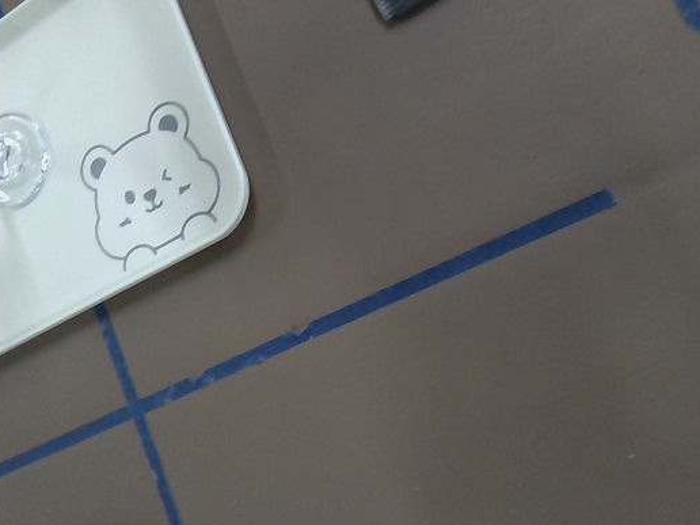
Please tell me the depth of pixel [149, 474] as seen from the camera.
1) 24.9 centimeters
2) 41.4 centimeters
2

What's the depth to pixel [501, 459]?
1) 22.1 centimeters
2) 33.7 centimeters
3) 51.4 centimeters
2

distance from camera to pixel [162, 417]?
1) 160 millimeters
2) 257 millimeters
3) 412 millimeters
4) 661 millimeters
3

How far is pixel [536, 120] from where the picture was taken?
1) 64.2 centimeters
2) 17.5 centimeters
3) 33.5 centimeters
3

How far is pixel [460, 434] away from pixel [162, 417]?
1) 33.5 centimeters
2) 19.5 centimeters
2

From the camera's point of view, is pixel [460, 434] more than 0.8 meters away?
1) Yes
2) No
2

